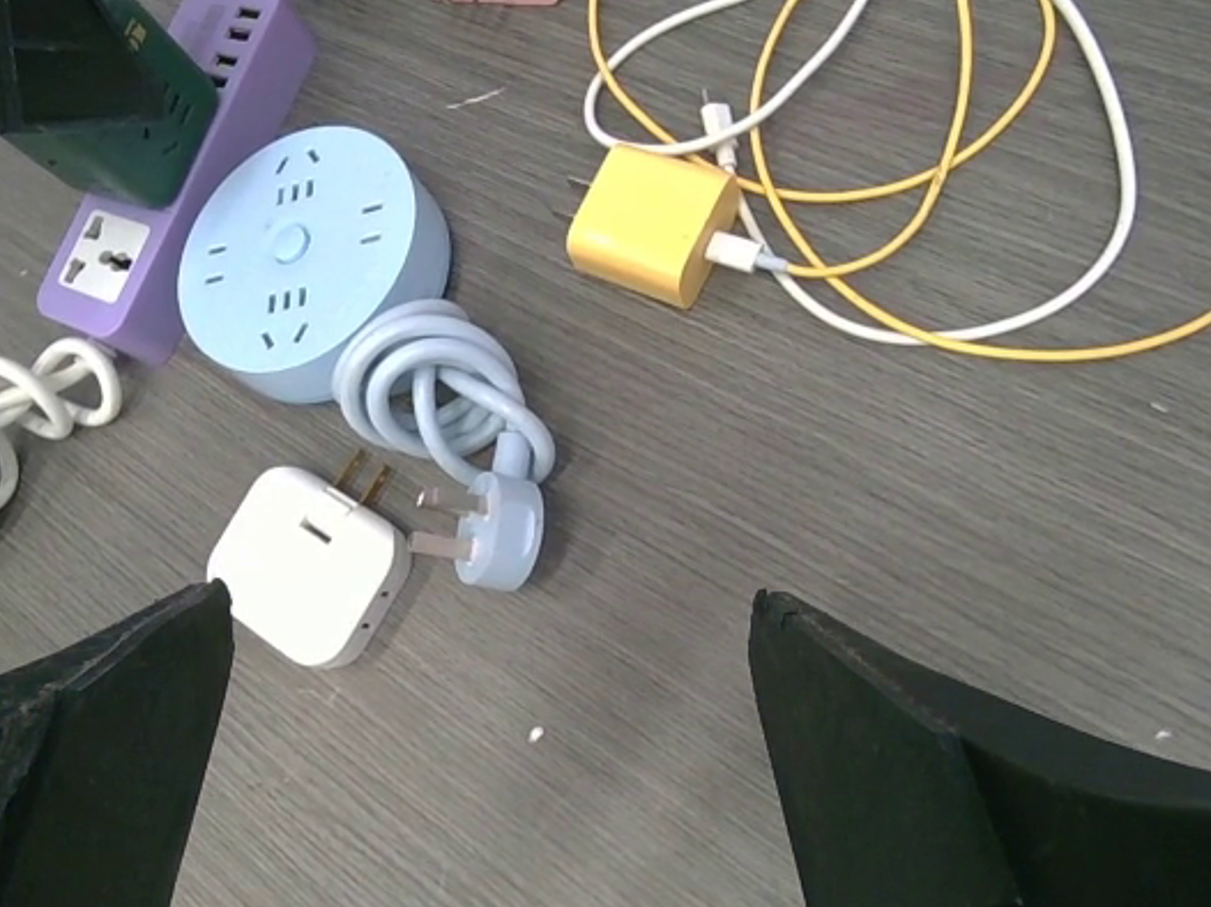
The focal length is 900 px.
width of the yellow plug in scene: 1.7 in.
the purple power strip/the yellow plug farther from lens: The purple power strip.
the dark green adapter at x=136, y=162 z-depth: 12.8 in.
